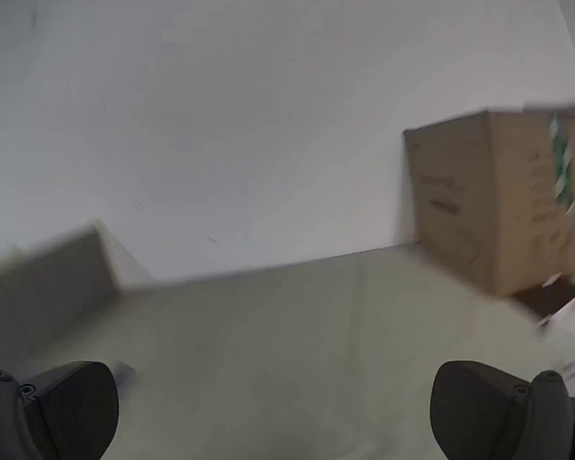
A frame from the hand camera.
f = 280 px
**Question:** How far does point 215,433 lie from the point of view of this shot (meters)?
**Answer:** around 0.405 metres

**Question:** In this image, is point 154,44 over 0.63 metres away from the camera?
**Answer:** yes

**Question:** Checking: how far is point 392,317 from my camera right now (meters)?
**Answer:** around 0.667 metres

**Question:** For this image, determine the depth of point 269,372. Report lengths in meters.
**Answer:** around 0.557 metres

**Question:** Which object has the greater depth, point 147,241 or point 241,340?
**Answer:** point 147,241

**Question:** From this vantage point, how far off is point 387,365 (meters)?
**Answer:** around 0.506 metres

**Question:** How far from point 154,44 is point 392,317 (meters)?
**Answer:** around 1.455 metres

